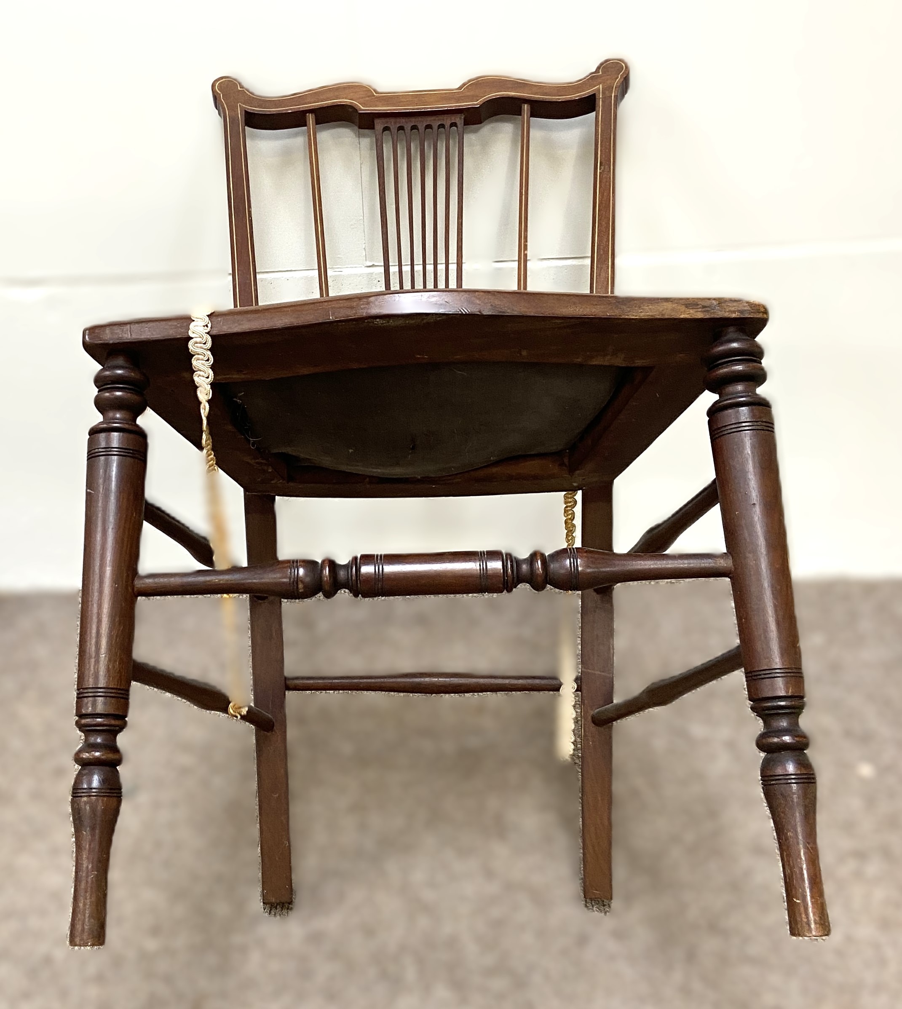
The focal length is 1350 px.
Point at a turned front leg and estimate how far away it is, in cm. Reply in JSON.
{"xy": [766, 611], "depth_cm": 79.9}
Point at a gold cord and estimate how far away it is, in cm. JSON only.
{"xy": [215, 501], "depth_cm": 89.3}
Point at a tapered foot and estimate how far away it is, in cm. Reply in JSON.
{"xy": [792, 812], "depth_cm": 78.2}
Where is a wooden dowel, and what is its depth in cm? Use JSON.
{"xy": [441, 575], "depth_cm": 86.6}
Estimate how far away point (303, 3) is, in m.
1.131
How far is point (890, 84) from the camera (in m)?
1.144
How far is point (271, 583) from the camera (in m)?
0.847
